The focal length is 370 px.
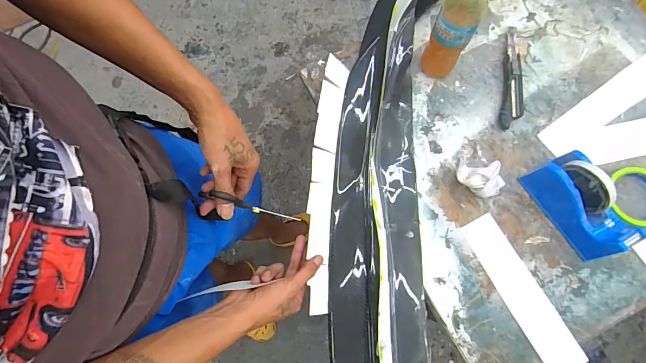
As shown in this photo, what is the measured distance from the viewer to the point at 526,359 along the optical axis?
1.776 feet

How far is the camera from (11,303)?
21.6cm

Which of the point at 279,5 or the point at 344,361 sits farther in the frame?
the point at 279,5

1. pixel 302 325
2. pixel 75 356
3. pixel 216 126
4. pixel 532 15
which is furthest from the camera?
pixel 302 325

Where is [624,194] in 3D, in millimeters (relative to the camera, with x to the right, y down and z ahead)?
(501, 22, 608)

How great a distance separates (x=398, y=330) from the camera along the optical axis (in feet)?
1.72

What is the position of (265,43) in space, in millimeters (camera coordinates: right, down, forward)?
(-247, -595, 1577)

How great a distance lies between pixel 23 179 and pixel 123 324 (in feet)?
0.63

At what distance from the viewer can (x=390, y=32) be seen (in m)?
0.66

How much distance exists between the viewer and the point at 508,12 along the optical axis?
70.2 centimetres

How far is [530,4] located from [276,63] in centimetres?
105.5

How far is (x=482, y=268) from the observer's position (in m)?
0.58

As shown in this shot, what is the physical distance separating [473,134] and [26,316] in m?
0.63

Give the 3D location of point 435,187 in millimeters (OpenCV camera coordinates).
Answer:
(190, 10, 617)

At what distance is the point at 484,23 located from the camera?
2.277ft

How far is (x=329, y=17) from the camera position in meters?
1.58

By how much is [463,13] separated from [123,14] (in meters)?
0.43

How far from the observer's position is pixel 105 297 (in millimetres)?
286

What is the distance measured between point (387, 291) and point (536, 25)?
575 mm

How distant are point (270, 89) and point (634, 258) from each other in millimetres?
1286

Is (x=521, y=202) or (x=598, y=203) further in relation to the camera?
(x=521, y=202)

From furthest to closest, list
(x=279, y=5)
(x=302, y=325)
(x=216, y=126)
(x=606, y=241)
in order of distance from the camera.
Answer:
(x=279, y=5)
(x=302, y=325)
(x=606, y=241)
(x=216, y=126)
